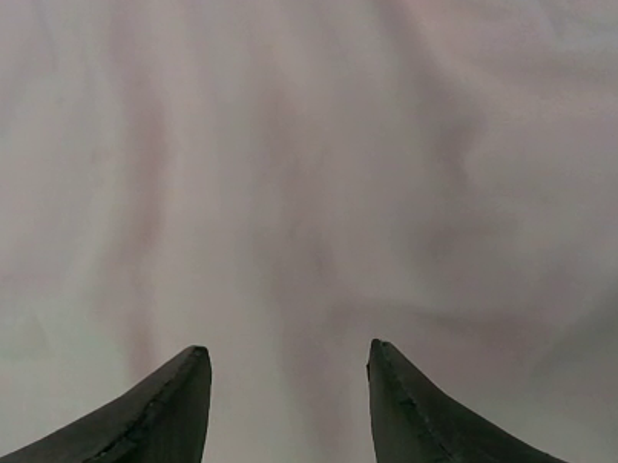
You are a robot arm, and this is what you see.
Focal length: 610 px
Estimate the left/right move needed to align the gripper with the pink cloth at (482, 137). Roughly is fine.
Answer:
Maybe 56mm right.
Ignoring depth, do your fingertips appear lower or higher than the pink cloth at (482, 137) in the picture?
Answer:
The fingertips are lower in the picture.
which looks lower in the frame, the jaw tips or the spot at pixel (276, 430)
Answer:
The spot at pixel (276, 430) is lower in the frame.
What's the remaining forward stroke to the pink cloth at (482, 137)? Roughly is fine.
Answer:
65mm or so.
